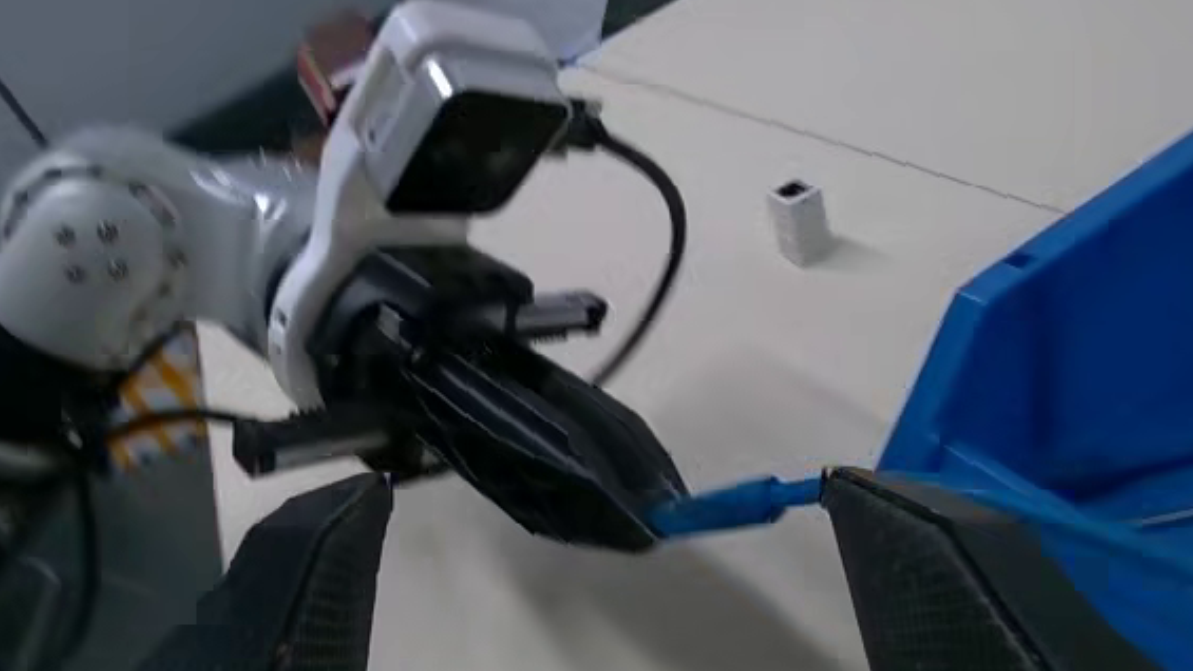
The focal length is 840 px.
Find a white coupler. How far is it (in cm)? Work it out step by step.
Location: (799, 222)
Edges: (786, 180), (814, 264)
Size in the image = √((814 − 786)² + (264 − 180)²) = 89 px
True size ≈ 4.1 cm
Depth = focal length × true size ÷ size in the image = 840 × 4.1 ÷ 89 = 38.7 cm
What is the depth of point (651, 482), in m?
0.16
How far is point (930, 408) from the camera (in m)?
0.21
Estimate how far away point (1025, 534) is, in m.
0.07
